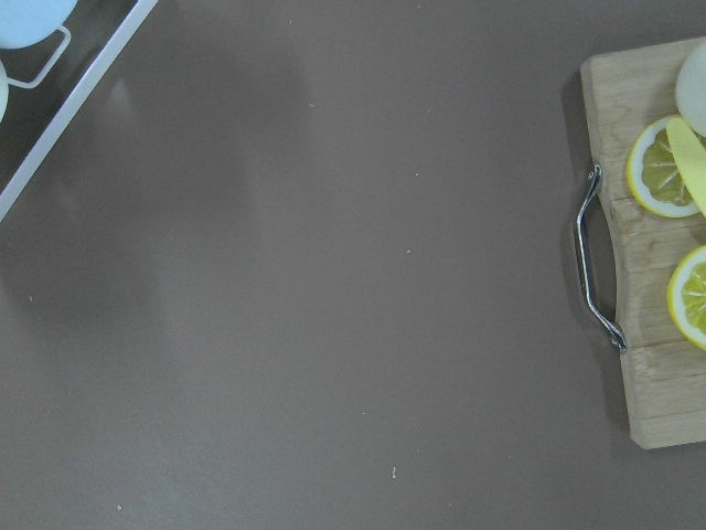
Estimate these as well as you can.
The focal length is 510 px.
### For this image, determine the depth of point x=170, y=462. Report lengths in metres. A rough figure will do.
0.34m.

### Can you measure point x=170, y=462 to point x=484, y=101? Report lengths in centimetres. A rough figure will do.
31cm.

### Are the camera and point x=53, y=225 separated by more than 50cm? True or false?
False.

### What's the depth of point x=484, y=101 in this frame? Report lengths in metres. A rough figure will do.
0.32m.

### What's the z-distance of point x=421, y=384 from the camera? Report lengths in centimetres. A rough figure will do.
33cm.

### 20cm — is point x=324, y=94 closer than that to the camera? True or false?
False.

